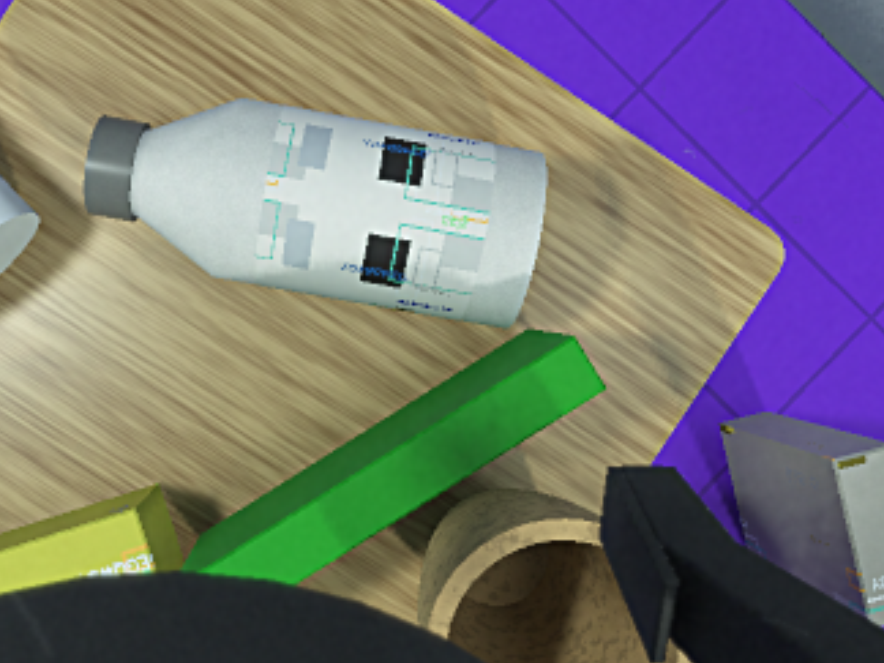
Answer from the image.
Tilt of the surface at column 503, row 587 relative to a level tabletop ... 1 deg
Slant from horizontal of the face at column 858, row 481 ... 1 deg
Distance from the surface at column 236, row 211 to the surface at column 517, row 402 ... 0.093 m
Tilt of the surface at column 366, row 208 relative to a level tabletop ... 3 deg
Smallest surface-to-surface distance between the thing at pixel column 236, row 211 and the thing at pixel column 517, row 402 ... 0.007 m
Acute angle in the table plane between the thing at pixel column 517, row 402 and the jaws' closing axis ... 34 deg
